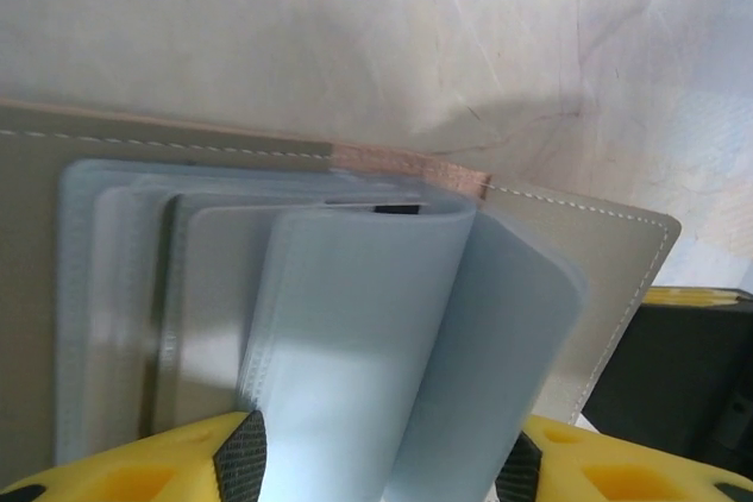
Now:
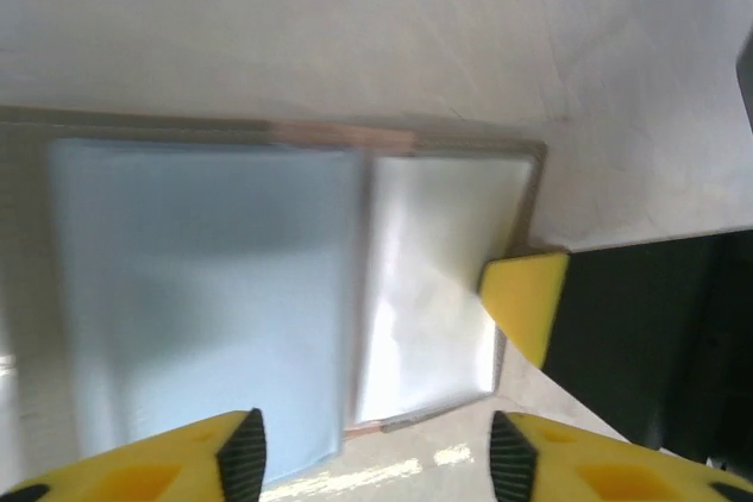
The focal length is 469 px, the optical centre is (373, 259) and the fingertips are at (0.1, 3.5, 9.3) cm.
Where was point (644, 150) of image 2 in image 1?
[637, 143]
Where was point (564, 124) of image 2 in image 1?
[575, 120]
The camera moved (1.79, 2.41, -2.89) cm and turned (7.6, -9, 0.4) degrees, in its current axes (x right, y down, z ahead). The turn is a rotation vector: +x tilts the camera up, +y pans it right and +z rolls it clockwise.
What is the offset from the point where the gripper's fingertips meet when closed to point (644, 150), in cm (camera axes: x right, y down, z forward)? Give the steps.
Same point in image 1: (637, 143)
Lens distortion: small
With the camera's turn undone = (637, 143) rotated by (-7.6, 9, -0.4) degrees = (735, 196)
Disparity in x = 735 - 644 = 91 px
Pixels from centre = 735 - 373 = 362 px
Depth = (focal length · move right - pixels from centre · move ahead) / disparity = (469 · 1.79 - 362 · (-2.89)) / 91 = (839.51 - (-1046.18)) / 91 = 1885.69 / 91 = 20.7 cm
Right of the camera = (x - centre x) · depth / focal length = (644 - 373) · 20.7 / 469 = 12.0 cm
Down from the camera = (y - centre y) · depth / focal length = (150 - 259) · 20.7 / 469 = -4.8 cm
From the fingertips = (right, down, depth) - fingertips = (12.0, -4.8, 20.7) - (0.1, 3.5, 9.3) = (11.9, -8.3, 11.4) cm
Would the fingertips close on that exact spot? no
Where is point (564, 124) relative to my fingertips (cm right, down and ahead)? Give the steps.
Same point in image 1: (575, 120)
Lens distortion: small
With the camera's turn undone = (575, 120) rotated by (-7.6, 9, -0.4) degrees = (660, 175)
Disparity in x = 660 - 564 = 96 px
Pixels from centre = 660 - 373 = 287 px
Depth = (focal length · move right - pixels from centre · move ahead) / disparity = (469 · 1.79 - 287 · (-2.89)) / 96 = (839.51 - (-829.43)) / 96 = 1668.94 / 96 = 17.4 cm
Right of the camera = (x - centre x) · depth / focal length = (564 - 373) · 17.4 / 469 = 7.1 cm
Down from the camera = (y - centre y) · depth / focal length = (124 - 259) · 17.4 / 469 = -5.0 cm
From the fingertips = (right, down, depth) - fingertips = (7.1, -5.0, 17.4) - (0.1, 3.5, 9.3) = (7.0, -8.5, 8.1) cm
Would the fingertips close on that exact spot? no
